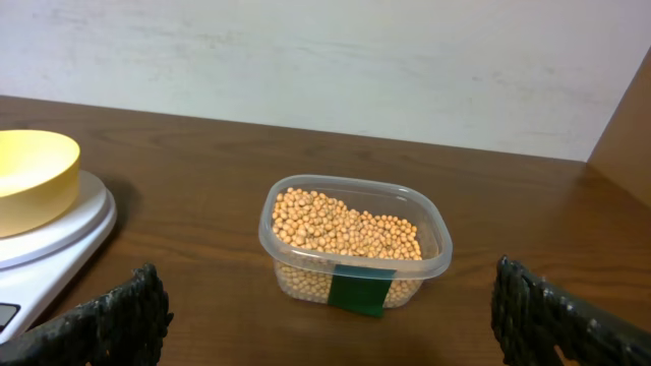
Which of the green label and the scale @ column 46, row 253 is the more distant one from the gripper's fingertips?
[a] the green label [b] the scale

[b] the scale

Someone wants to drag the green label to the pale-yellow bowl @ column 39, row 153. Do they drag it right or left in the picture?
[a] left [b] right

[a] left

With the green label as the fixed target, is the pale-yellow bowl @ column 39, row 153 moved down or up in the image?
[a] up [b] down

[b] down

